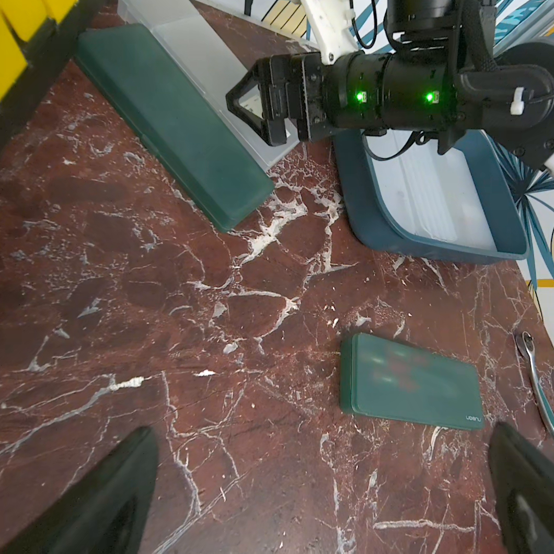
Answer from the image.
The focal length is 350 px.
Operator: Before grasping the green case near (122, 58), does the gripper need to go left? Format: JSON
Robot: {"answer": true}
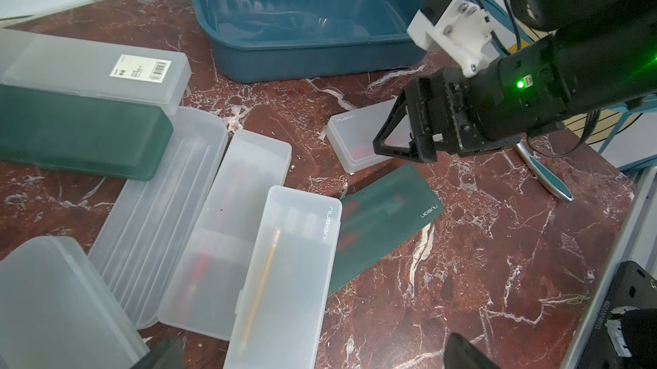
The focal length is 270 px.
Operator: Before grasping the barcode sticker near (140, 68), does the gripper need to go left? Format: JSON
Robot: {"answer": true}
